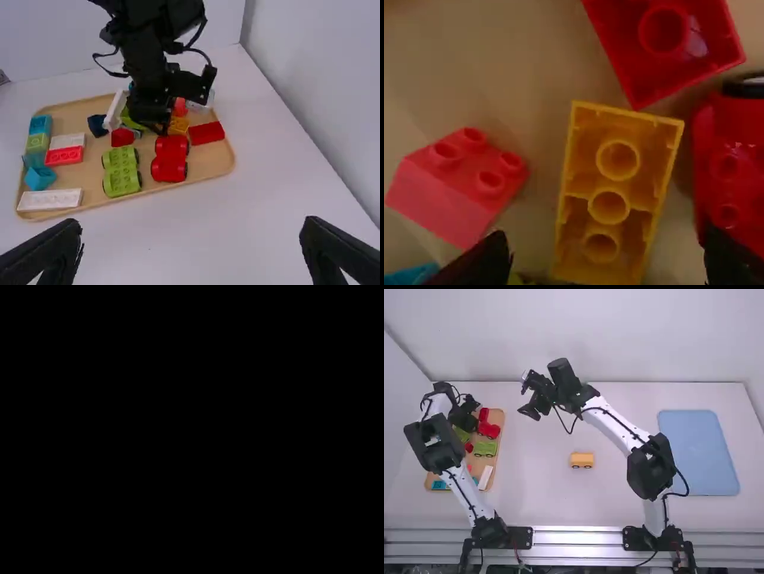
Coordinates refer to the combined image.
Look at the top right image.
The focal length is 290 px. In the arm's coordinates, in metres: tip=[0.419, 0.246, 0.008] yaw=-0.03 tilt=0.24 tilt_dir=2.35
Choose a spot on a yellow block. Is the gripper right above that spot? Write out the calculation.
Yellow block: pixel (618, 161)
Spot straight below the gripper: (608, 242)
Error right in the picture ≈ 0.003 m
Error up in the picture ≈ 0.027 m
Picture right, in the arm's axes = (cos(yaw), sin(yaw)) = (cos(-0.03), sin(-0.03)) = (1.000, -0.030)
Picture up, in the arm's axes = (-sin(yaw), cos(yaw)) = (0.030, 1.000)
Move = error right * picture right + error up * picture up = 0.003 * (1.000, -0.030) + 0.027 * (0.030, 1.000) = (0.004, 0.027) m
Target = tip + move = (0.419, 0.246) + (0.004, 0.027) = (0.423, 0.273) m
Length of the move = sqrt(0.004^2 + 0.027^2) = 0.027 m
Lined up (within 0.02 m)? 0.027 >= 0.02, so no
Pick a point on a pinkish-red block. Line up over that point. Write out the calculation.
Pinkish-red block: pixel (457, 184)
Spot straight below the gripper: (608, 242)
Error right in the picture ≈ -0.044 m
Error up in the picture ≈ 0.022 m
Picture right, in the arm's axes = (cos(yaw), sin(yaw)) = (cos(-0.03), sin(-0.03)) = (1.000, -0.030)
Picture up, in the arm's axes = (-sin(yaw), cos(yaw)) = (0.030, 1.000)
Move = error right * picture right + error up * picture up = -0.044 * (1.000, -0.030) + 0.022 * (0.030, 1.000) = (-0.043, 0.023) m
Target = tip + move = (0.419, 0.246) + (-0.043, 0.023) = (0.376, 0.269) m
Length of the move = sqrt((-0.043)^2 + 0.023^2) = 0.049 m
Already lined up (within 0.02 m)? 0.049 >= 0.02, so no
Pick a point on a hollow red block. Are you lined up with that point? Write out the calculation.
Hollow red block: pixel (663, 26)
Spot straight below the gripper: (608, 242)
Error right in the picture ≈ 0.015 m
Error up in the picture ≈ 0.066 m
Picture right, in the arm's axes = (cos(yaw), sin(yaw)) = (cos(-0.03), sin(-0.03)) = (1.000, -0.030)
Picture up, in the arm's axes = (-sin(yaw), cos(yaw)) = (0.030, 1.000)
Move = error right * picture right + error up * picture up = 0.015 * (1.000, -0.030) + 0.066 * (0.030, 1.000) = (0.017, 0.066) m
Target = tip + move = (0.419, 0.246) + (0.017, 0.066) = (0.436, 0.312) m
Length of the move = sqrt(0.017^2 + 0.066^2) = 0.068 m
Lined up (within 0.02 m)? 0.068 >= 0.02, so no
